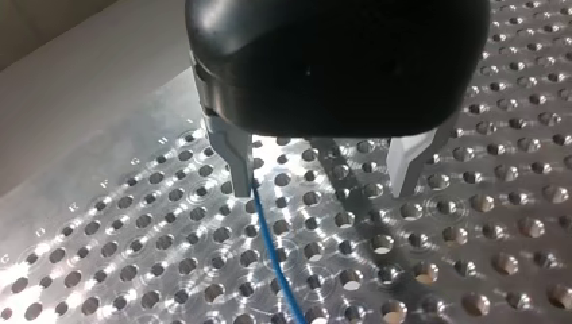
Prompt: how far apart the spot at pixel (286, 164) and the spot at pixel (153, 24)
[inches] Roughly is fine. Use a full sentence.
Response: In the real scene, the spot at pixel (286, 164) and the spot at pixel (153, 24) are separated by 77 in, point to point.

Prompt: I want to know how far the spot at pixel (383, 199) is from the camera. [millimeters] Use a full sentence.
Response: The spot at pixel (383, 199) lies at roughly 182 mm from the camera.

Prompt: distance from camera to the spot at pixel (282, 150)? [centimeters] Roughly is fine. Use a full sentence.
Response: The z-distance from the camera to the spot at pixel (282, 150) is 22 cm.

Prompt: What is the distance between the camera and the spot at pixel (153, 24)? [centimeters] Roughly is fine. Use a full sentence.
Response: Along the camera's viewing axis, the spot at pixel (153, 24) is 193 cm out.

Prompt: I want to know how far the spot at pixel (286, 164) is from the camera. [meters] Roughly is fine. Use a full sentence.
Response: The distance from the camera to the spot at pixel (286, 164) is 0.21 m.

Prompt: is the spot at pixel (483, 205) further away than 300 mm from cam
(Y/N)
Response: N

